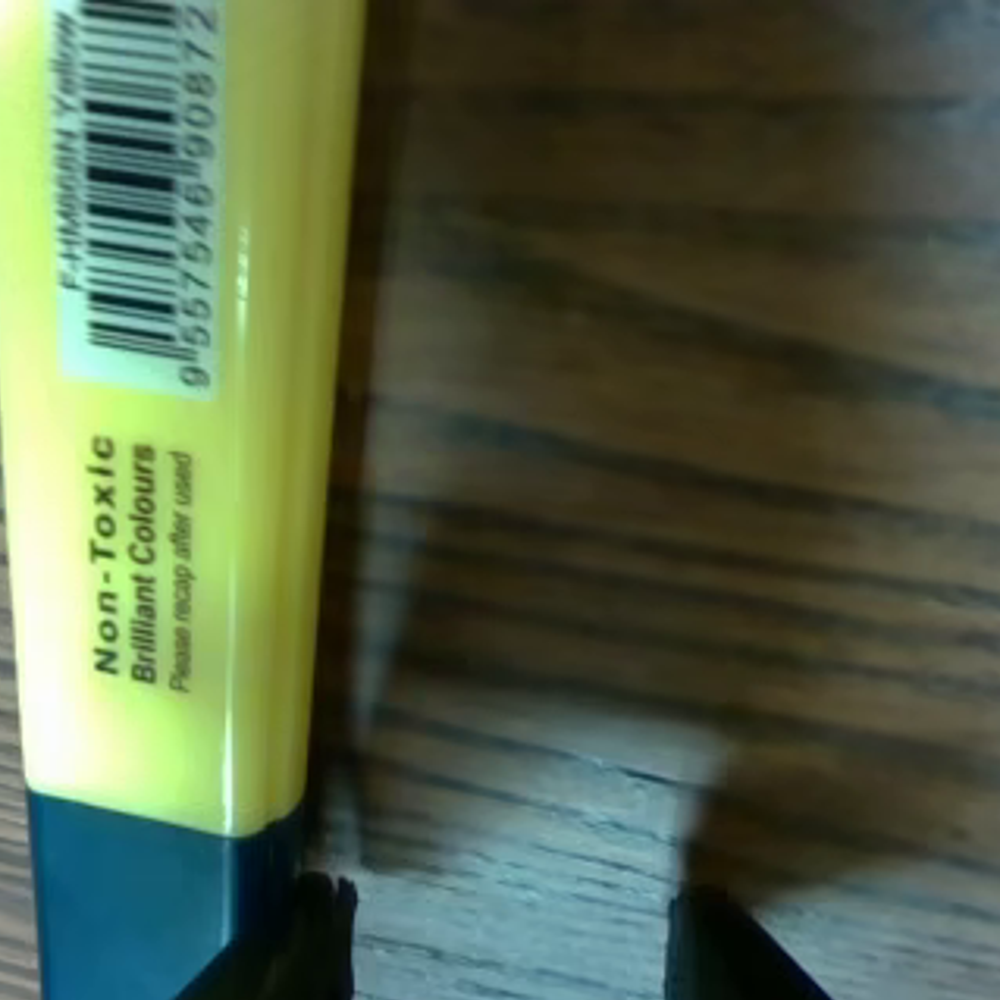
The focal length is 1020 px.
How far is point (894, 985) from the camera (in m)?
0.098
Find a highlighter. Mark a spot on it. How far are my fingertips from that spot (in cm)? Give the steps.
Where the fingertips would meet: at (515, 932), depth ≈ 9.5 cm
Highlighter: at (167, 108), depth ≈ 6.6 cm
Ahead = object depth - fingertip depth = 6.6 - 9.5 = -2.9 cm
Right of the fingertips ≈ -2.3 cm
Down from the fingertips ≈ -6.4 cm
Distance = √(ahead² + right² + down²) = √((-2.9)² + (-2.3)² + (-6.4)²) = 7.4 cm
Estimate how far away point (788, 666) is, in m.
0.087
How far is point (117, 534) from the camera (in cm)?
7.7
